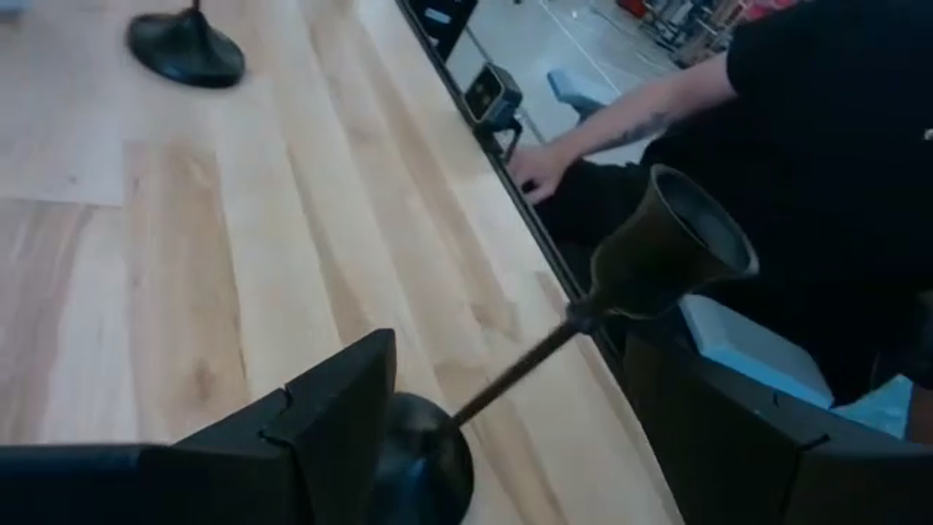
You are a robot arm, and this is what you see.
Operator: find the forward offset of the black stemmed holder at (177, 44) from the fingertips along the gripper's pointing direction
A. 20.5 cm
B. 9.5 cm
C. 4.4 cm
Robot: A.
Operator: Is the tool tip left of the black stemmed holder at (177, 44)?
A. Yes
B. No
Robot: B.
